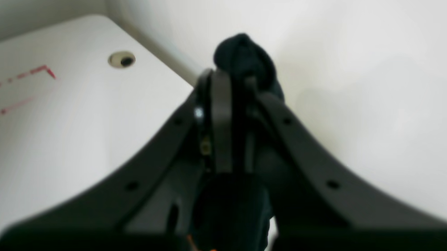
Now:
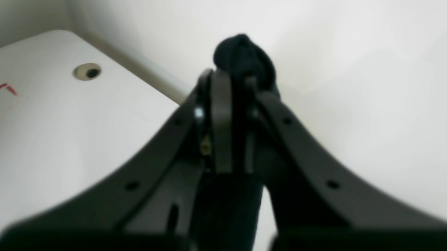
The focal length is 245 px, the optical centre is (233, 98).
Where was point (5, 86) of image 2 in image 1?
[44, 69]
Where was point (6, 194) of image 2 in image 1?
[40, 177]
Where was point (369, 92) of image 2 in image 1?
[425, 105]
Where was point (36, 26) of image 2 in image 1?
[73, 10]
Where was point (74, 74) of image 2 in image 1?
[109, 61]
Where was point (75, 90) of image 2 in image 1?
[108, 78]
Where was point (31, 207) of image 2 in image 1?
[63, 192]
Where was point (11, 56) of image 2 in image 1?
[49, 39]
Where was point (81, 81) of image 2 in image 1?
[116, 69]
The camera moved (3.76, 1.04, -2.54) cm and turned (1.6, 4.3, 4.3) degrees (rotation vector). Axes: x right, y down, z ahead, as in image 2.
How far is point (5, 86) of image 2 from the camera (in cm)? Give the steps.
Same point in image 1: (44, 69)
Lens distortion: small
Corrected for the turn = (44, 69) rotated by (-1.6, -4.3, -4.3) degrees = (12, 90)
Shift in x = 12 - 5 = 7 px, too small to triangulate
Depth by eye ≈ 59.2 cm
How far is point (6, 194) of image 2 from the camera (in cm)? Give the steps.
Same point in image 1: (40, 177)
Lens distortion: small
Corrected for the turn = (40, 177) rotated by (-1.6, -4.3, -4.3) degrees = (13, 206)
Shift in y = 206 - 194 = 12 px
Pixels from centre = 206 - 98 = 108 px
Depth = (focal length × move down - pixels from centre × move ahead) / shift = (245 × 1.04 - 108 × (-2.54)) / 12 = (254.8 - (-274.32)) / 12 = 529.12 / 12 = 44.1 cm
